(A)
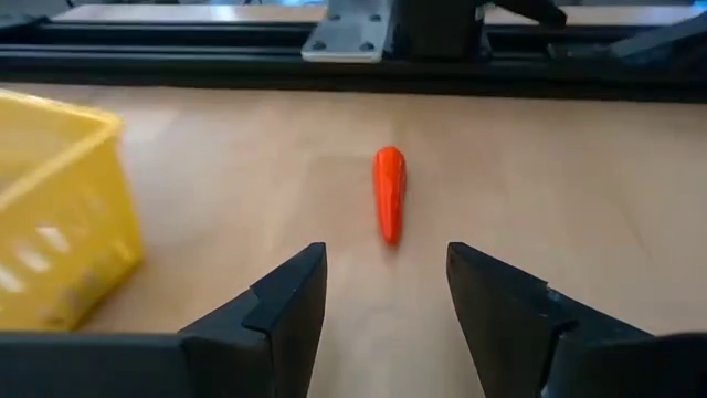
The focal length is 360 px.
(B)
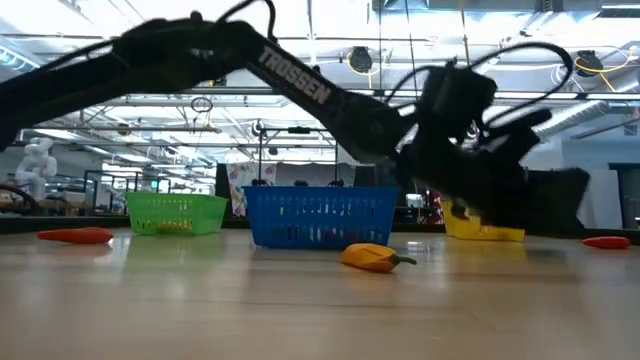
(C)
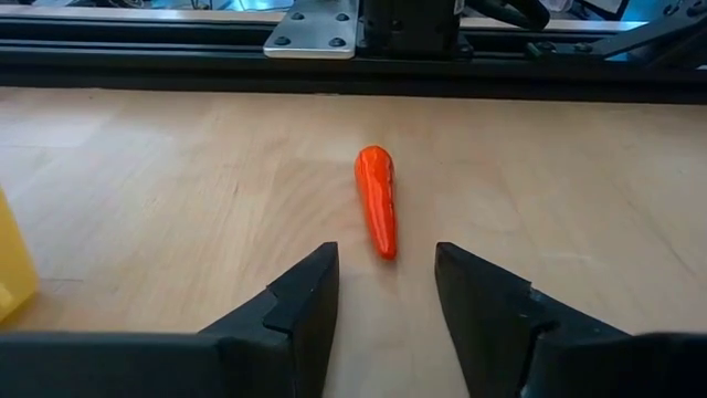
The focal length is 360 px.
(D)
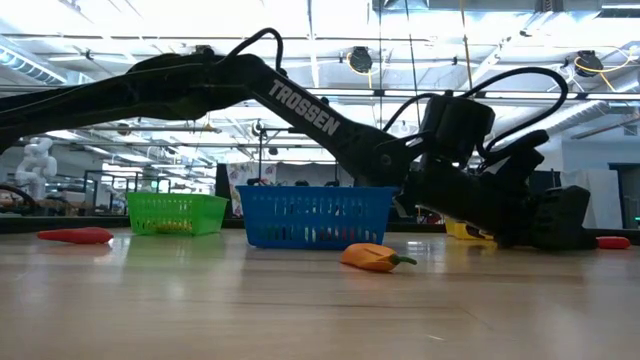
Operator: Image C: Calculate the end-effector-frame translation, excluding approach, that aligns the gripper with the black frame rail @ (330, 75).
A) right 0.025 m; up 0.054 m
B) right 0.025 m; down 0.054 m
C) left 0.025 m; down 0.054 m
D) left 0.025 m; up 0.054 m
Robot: D) left 0.025 m; up 0.054 m
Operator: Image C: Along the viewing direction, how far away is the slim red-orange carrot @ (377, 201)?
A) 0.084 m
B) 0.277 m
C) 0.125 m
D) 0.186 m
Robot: C) 0.125 m
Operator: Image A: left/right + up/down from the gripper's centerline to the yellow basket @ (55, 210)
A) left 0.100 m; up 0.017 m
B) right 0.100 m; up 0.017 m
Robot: A) left 0.100 m; up 0.017 m
